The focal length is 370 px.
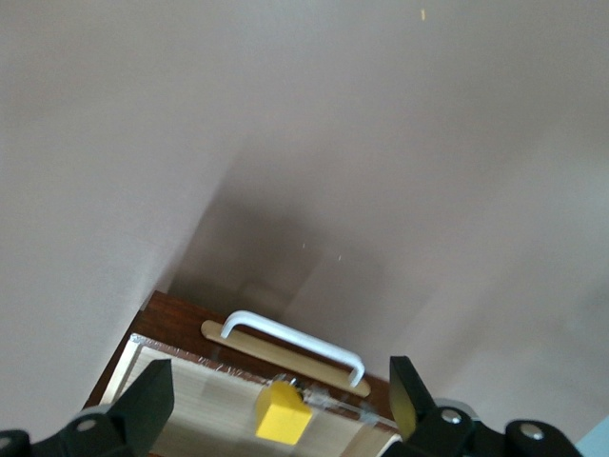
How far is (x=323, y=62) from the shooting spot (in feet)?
1.383

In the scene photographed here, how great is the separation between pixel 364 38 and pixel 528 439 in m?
0.422

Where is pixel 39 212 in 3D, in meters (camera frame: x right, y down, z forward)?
(-0.334, -0.022, 0.456)

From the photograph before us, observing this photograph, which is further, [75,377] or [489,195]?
[75,377]

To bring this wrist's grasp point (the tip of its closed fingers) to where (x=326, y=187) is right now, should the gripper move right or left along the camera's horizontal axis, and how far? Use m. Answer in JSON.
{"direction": "right", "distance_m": 0.037}

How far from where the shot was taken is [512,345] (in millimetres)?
614

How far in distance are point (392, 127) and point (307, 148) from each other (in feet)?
0.356

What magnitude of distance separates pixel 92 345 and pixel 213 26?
46.6 cm

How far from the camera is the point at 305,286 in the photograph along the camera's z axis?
1.748 ft

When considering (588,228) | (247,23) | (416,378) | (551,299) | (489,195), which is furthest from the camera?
(551,299)

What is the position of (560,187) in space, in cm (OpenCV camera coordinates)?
(35.5, -6.0, 50.9)

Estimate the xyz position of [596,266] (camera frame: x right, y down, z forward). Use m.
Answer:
(0.450, 0.056, 0.568)

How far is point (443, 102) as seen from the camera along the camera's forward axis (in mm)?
451

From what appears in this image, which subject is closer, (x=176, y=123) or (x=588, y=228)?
(x=176, y=123)

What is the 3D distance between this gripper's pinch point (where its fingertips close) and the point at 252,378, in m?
0.211

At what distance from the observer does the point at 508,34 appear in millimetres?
428

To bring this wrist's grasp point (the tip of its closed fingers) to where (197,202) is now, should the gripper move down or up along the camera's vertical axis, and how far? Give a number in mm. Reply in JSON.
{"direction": "up", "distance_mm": 95}

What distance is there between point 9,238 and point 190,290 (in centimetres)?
23.3

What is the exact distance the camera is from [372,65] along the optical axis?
16.83 inches

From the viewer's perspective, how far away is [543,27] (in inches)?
16.84

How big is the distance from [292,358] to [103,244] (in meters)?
0.289

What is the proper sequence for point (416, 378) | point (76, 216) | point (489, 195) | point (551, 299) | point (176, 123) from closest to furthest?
1. point (416, 378)
2. point (176, 123)
3. point (76, 216)
4. point (489, 195)
5. point (551, 299)

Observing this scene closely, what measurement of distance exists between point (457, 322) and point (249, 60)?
1.593ft

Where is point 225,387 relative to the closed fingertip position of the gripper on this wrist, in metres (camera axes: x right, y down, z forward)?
(-0.085, 0.127, 0.269)

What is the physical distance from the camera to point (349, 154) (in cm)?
46.5

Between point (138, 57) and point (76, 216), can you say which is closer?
point (138, 57)

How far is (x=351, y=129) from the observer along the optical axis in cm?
45.4
